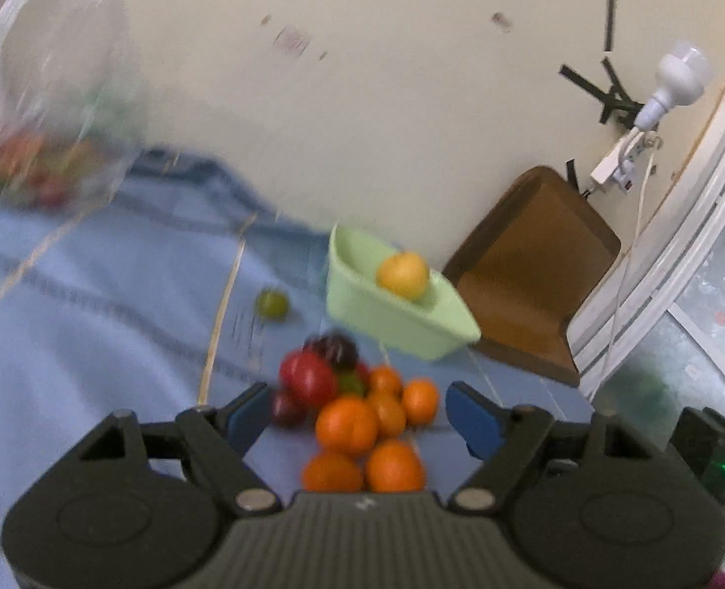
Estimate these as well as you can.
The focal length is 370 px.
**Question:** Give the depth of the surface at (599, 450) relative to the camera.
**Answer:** I'd estimate 2.7 inches.

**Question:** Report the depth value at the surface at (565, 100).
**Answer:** 17.2 inches.

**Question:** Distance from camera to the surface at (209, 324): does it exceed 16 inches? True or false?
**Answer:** False.

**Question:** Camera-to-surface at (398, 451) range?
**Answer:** Estimated at 8.2 inches.

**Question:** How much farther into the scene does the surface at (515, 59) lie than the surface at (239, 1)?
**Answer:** 4.0 inches.

